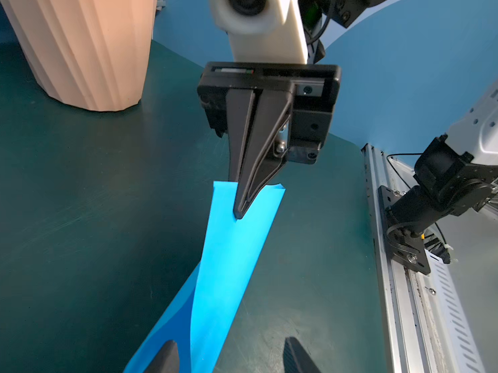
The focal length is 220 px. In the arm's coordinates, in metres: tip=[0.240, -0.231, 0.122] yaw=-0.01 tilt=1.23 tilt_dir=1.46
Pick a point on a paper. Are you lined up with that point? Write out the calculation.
Paper: pixel (203, 310)
Spot straight below the gripper: (212, 356)
Offset right in the picture ≈ -0.009 m
Offset up in the picture ≈ 0.017 m
Picture right, in the arm's axes = (cos(yaw), sin(yaw)) = (cos(-0.01), sin(-0.01)) = (1.000, -0.010)
Picture up, in the arm's axes = (-sin(yaw), cos(yaw)) = (0.010, 1.000)
Move = offset right · picture right + offset up · picture up = -0.009 · (1.000, -0.010) + 0.017 · (0.010, 1.000) = (-0.009, 0.017) m
New position = tip + move = (0.240, -0.231) + (-0.009, 0.017) = (0.231, -0.214) m
Distance to move = √((-0.009)² + 0.017²) = 0.019 m
Lined up (within 0.02 m)? 0.019 < 0.02, so yes
